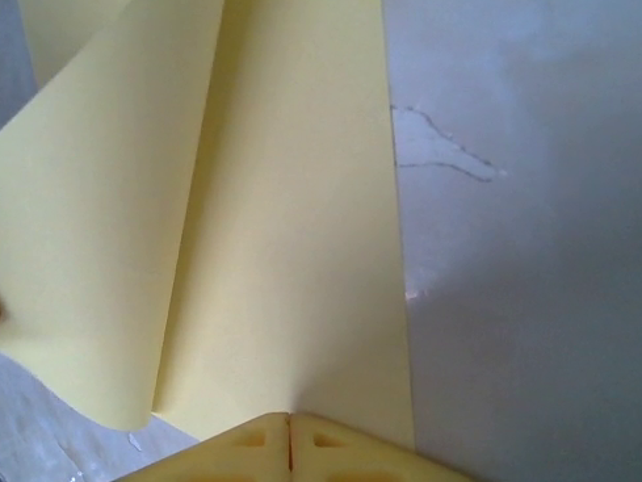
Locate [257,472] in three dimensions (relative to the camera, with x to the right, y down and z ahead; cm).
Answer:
(-0.9, 3.1, 6.9)

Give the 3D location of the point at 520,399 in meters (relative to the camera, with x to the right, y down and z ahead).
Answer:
(0.024, 0.019, 0.063)

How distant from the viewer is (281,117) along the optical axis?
7.7cm

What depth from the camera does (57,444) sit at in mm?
195

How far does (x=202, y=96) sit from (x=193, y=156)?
0.42 inches

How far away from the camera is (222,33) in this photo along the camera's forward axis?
80mm

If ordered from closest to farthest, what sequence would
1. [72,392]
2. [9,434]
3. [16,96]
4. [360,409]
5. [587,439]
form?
1. [587,439]
2. [360,409]
3. [72,392]
4. [16,96]
5. [9,434]

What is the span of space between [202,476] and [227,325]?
0.033 metres

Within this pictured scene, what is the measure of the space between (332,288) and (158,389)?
0.228 ft

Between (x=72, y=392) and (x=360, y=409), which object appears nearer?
(x=360, y=409)

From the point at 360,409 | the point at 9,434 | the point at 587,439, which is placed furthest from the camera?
the point at 9,434

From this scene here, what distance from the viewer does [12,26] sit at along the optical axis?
129mm

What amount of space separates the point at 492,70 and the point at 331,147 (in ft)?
0.078

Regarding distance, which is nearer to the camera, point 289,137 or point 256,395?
point 289,137

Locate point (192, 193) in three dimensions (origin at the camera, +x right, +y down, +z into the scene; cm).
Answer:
(-2.4, -0.9, 9.6)

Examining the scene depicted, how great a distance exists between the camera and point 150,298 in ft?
0.306

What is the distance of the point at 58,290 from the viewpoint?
8.6 cm

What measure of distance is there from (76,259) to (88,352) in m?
0.024

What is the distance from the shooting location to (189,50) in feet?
0.230

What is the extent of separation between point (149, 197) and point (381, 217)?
3.7 centimetres

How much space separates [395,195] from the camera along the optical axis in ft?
0.221

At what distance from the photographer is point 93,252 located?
3.21 inches

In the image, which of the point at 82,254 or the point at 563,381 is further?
the point at 82,254
